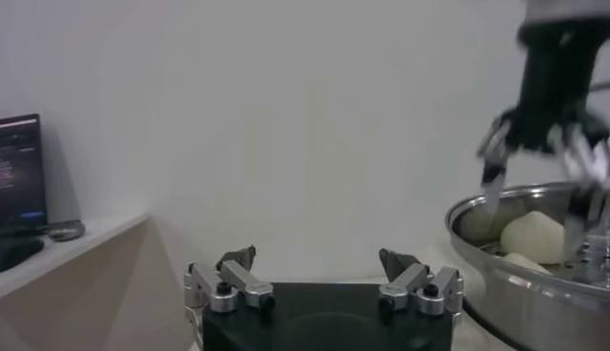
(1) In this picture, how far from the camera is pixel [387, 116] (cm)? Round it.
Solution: Roughly 64 cm from the viewpoint.
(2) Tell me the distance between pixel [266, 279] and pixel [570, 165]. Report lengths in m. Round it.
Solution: It's about 0.62 m.
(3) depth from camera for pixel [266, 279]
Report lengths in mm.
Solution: Its depth is about 733 mm.
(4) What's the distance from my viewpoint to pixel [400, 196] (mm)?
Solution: Roughly 666 mm.
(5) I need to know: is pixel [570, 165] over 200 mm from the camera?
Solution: Yes
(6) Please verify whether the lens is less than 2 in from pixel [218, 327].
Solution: No
